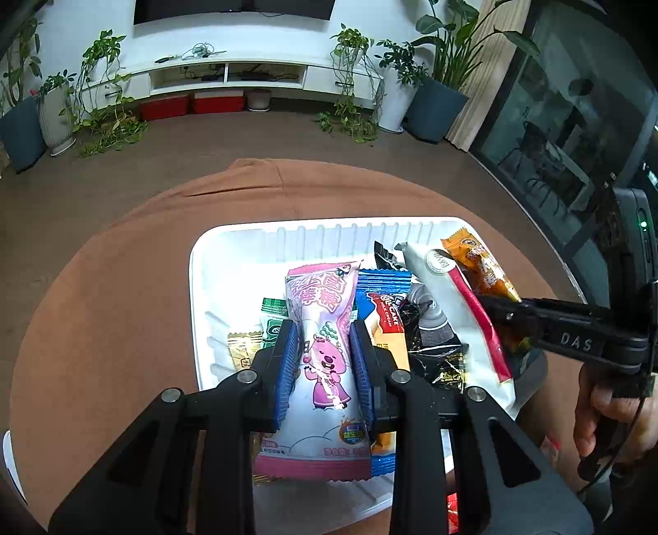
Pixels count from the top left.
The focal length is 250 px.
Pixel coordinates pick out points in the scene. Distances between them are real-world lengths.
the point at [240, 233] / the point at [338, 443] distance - 153 mm
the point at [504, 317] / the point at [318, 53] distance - 2007 mm
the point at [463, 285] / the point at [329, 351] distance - 114 mm
